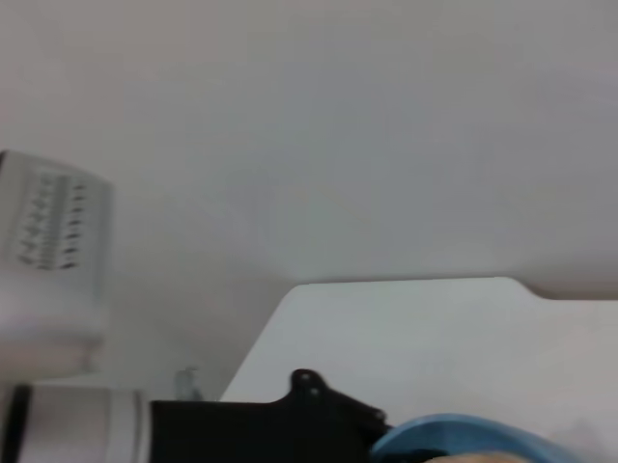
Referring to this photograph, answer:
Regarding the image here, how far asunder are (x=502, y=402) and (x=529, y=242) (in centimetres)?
12.3

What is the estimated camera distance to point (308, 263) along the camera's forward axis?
2.258 ft

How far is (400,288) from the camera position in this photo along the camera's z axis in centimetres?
62.3

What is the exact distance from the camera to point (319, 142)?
0.48 m

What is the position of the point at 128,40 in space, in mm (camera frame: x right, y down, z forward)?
(-158, -164, 500)

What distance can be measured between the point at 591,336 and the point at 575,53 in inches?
8.17

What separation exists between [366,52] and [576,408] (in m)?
0.27

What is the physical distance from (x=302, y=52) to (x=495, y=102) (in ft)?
0.45

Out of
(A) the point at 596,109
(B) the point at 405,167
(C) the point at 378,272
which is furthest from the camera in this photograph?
(C) the point at 378,272

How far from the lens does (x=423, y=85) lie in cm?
37.5

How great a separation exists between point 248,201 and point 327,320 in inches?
7.00

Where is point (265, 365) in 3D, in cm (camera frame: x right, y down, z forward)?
(-6.4, 16.9, 74.5)

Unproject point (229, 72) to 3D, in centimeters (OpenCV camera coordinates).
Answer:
(-6.9, -12.8, 46.7)

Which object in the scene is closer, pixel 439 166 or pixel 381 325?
pixel 439 166

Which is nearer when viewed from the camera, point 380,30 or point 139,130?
point 380,30

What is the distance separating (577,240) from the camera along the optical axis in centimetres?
42.7

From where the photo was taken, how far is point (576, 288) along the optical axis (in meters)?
0.48

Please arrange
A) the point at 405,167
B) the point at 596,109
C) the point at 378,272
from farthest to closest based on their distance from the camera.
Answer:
the point at 378,272 → the point at 405,167 → the point at 596,109

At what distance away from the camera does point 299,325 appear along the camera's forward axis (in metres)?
0.74

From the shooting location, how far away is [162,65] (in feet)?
1.66

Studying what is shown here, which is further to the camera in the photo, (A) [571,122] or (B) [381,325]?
(B) [381,325]

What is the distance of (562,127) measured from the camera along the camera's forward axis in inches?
13.72

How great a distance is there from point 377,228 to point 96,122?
0.33 m
